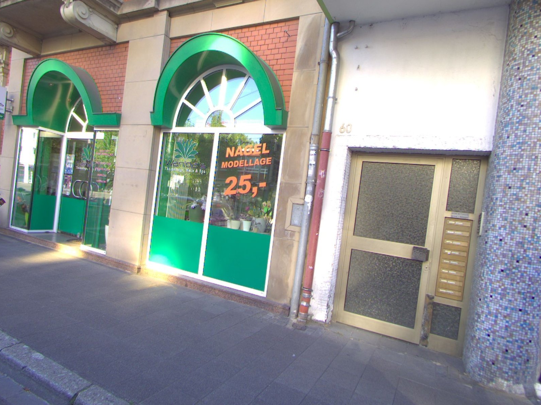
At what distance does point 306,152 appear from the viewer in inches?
174

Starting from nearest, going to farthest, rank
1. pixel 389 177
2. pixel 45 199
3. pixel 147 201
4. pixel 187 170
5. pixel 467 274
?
pixel 467 274 → pixel 389 177 → pixel 147 201 → pixel 187 170 → pixel 45 199

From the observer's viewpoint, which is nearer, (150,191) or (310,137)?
(310,137)

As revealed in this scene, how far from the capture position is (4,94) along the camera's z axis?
7.31 m

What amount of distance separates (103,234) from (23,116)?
3.11 m

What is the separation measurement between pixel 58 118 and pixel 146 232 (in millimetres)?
3983

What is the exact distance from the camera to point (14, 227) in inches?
292

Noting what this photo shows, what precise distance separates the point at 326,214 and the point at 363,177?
0.66 m

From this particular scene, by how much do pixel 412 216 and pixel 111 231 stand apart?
486cm

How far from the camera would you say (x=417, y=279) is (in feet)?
13.3

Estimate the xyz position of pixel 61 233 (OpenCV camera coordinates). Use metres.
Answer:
(-4.86, 0.69, 7.53)

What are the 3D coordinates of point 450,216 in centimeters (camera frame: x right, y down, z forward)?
(208, 16, 395)

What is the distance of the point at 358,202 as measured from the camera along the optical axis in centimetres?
435

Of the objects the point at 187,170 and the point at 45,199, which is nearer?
the point at 187,170

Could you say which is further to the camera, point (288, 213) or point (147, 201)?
point (147, 201)

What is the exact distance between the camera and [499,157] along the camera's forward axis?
3.34 metres

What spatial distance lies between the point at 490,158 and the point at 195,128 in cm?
468

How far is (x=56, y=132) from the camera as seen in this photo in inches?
293

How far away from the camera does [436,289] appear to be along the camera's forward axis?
397 centimetres

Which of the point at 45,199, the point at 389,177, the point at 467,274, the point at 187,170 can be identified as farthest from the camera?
the point at 45,199

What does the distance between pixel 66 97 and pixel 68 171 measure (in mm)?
1596

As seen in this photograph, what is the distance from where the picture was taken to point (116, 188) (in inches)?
229

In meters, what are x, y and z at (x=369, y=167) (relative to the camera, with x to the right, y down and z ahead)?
(1.28, -0.43, 4.39)
